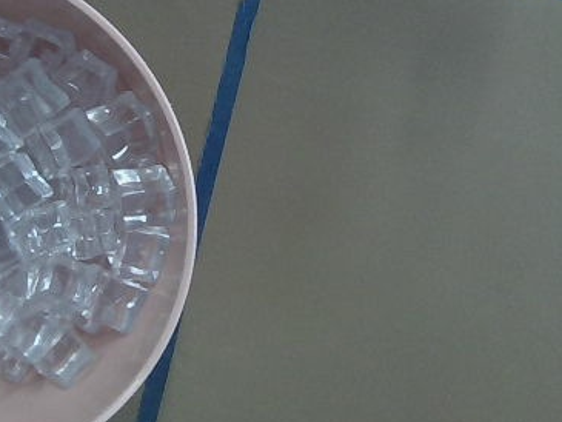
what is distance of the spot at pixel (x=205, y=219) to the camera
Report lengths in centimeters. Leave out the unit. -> 36.3
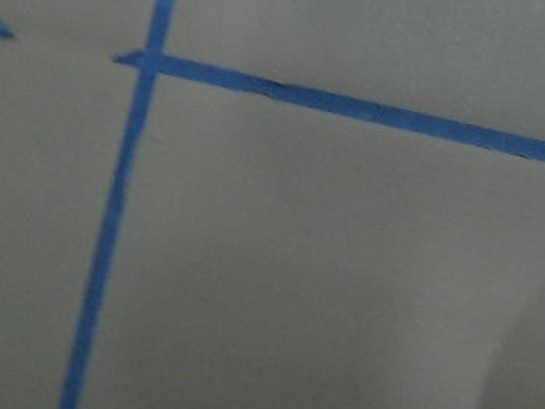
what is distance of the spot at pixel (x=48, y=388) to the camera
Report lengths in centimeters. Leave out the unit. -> 37.3
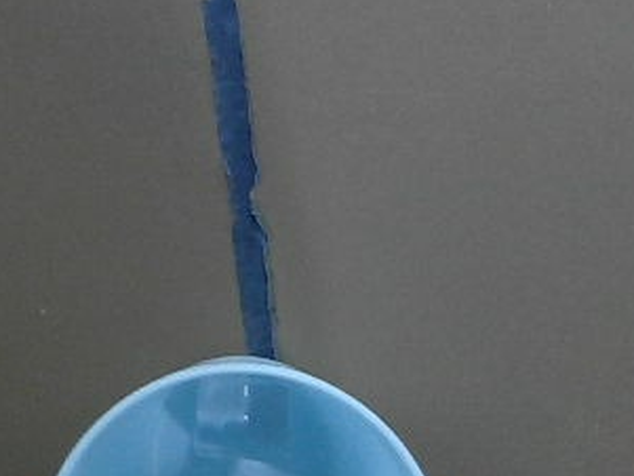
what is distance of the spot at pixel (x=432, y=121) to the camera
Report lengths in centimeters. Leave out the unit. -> 27.1
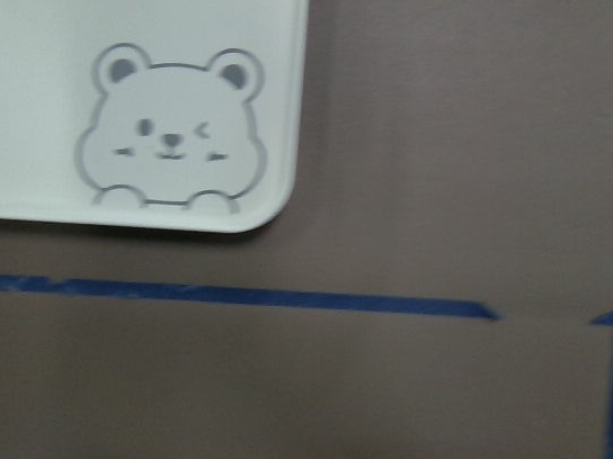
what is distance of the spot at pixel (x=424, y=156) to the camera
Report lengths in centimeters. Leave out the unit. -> 32.0
